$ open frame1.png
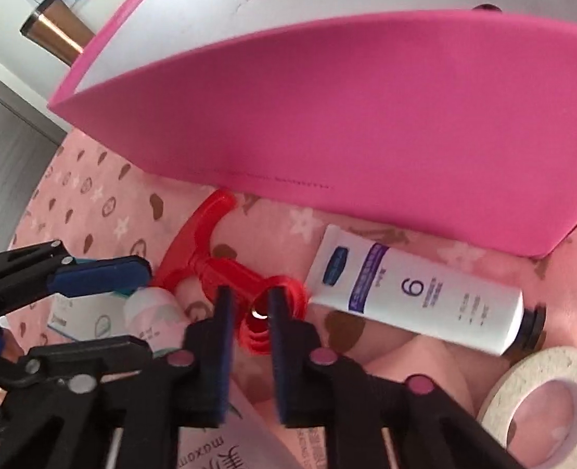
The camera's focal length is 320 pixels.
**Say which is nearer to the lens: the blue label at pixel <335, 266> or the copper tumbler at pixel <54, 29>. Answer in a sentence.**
The nearer one is the blue label.

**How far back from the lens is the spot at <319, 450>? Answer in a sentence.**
It's 9.7 centimetres away.

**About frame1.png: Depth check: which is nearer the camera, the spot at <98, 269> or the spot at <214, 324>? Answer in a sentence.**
The spot at <214, 324> is closer to the camera.

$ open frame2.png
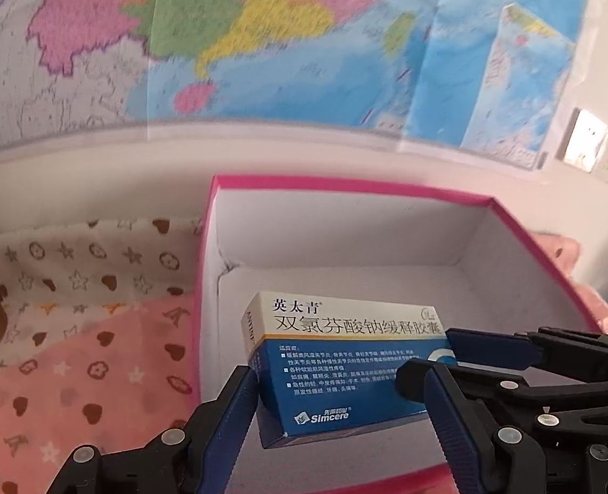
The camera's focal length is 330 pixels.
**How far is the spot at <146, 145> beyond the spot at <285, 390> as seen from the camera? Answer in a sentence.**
Depth difference is 17.0 centimetres.

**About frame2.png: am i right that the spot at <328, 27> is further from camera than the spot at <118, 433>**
Yes.

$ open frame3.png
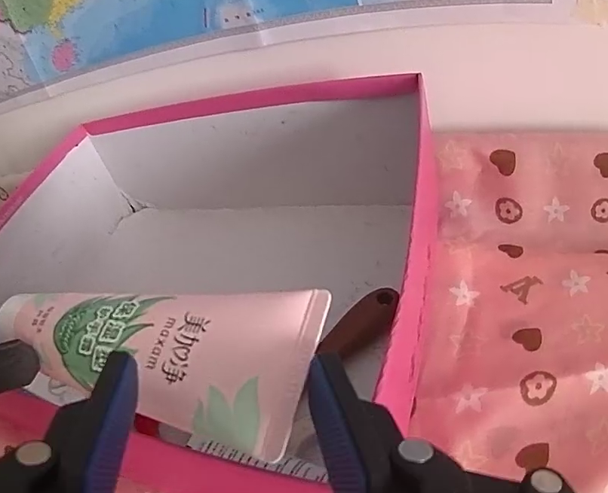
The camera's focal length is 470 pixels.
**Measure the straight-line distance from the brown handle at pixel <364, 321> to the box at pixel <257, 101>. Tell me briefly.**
Somewhere around 16.6 centimetres.

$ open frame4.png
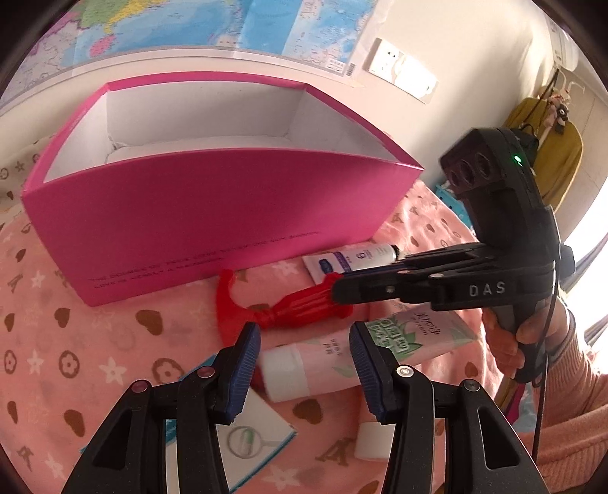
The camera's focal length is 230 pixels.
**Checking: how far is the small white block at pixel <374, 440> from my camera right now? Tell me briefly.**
Close to 10.2 centimetres.

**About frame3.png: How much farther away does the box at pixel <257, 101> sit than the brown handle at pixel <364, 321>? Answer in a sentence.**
I'd say 4.7 centimetres.

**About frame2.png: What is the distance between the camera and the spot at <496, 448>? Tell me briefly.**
Around 6.0 centimetres.

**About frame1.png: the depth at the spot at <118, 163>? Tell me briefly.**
Around 28.3 centimetres.

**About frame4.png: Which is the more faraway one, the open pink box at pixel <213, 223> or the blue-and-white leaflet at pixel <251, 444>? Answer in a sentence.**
It would be the open pink box.

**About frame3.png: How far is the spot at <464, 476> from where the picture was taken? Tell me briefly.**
Approximately 7.4 centimetres.

